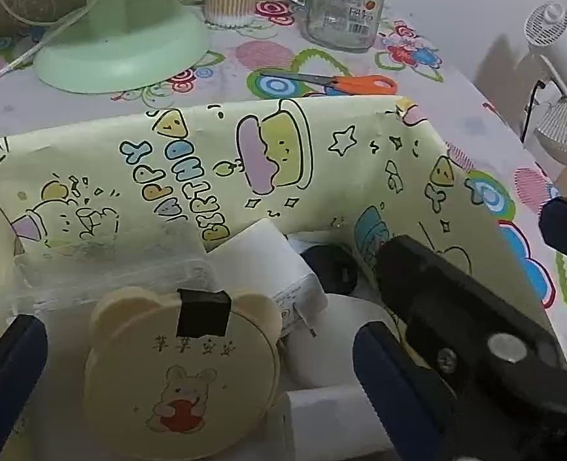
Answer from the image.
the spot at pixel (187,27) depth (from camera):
13 in
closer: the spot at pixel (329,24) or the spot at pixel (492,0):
the spot at pixel (329,24)
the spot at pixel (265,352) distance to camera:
6 in
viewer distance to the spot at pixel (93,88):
11 in
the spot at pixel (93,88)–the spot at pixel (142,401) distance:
10 in
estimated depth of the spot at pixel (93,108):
11 in
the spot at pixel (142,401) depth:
5 in
